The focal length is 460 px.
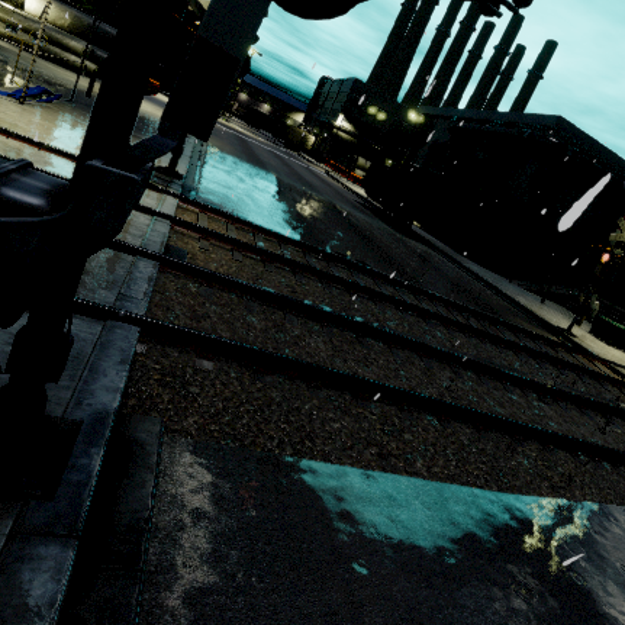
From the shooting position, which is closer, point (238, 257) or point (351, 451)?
point (351, 451)

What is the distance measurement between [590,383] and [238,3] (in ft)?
44.9

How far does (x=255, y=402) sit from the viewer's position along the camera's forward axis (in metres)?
4.95

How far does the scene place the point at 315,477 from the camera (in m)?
4.45

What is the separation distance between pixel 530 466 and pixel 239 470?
167 inches

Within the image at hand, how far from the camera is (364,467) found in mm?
4838

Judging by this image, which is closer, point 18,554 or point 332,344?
point 18,554

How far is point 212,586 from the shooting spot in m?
3.13

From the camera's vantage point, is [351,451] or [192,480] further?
[351,451]

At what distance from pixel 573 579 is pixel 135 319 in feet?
16.9

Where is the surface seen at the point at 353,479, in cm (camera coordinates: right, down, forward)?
(42, 163, 464)

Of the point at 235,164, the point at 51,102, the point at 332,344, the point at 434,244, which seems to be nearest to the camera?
the point at 332,344

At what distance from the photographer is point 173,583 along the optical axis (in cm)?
307

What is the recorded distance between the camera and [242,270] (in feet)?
29.3

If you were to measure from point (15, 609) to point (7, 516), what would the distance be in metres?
0.56

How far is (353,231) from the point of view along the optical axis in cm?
2069

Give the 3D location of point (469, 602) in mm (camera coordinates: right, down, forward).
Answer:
(1287, 2347, 3768)

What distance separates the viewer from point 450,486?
204 inches

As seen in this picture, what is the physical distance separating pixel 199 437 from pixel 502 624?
2924 mm

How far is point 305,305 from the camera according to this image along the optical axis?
762 cm

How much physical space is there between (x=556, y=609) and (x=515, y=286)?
26.3 meters

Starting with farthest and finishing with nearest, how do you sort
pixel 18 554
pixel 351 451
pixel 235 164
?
pixel 235 164, pixel 351 451, pixel 18 554

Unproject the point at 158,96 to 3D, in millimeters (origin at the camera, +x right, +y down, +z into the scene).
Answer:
(-14552, -20944, 45935)
